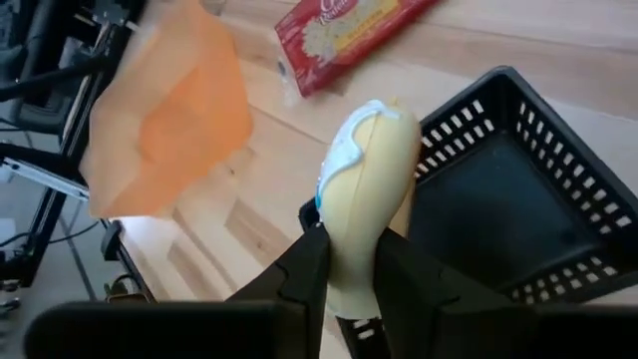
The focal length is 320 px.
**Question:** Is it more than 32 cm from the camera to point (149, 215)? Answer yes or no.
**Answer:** Yes

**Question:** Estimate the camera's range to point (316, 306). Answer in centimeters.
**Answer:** ~7.4 cm

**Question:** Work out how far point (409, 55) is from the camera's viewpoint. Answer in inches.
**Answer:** ~10.6 in

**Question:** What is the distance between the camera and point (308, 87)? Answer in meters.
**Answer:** ~0.305 m

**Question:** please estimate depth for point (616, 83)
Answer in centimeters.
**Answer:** ~18.9 cm

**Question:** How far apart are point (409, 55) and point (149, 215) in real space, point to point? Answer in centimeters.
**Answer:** ~40.2 cm

